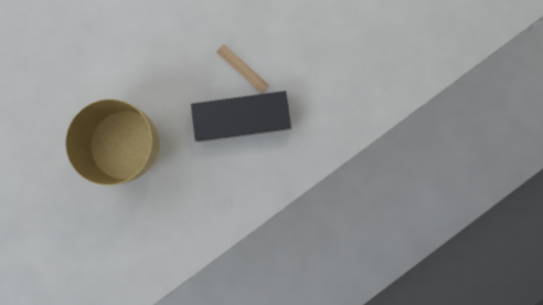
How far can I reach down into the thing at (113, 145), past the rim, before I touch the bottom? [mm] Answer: Approximately 90 mm
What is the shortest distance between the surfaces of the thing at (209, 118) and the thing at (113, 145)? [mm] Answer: Approximately 52 mm
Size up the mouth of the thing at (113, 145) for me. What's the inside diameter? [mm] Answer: Approximately 118 mm
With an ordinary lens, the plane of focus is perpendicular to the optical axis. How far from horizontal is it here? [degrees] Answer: Approximately 4°
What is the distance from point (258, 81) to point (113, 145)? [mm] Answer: Approximately 239 mm
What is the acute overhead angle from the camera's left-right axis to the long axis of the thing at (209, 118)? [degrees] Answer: Approximately 7°
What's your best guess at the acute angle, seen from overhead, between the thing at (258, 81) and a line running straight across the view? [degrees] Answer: Approximately 43°
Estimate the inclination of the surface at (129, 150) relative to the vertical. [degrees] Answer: Approximately 90°
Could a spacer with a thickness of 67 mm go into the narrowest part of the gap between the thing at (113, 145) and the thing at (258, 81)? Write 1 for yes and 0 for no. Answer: 1
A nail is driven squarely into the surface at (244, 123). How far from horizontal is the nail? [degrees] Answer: Approximately 90°
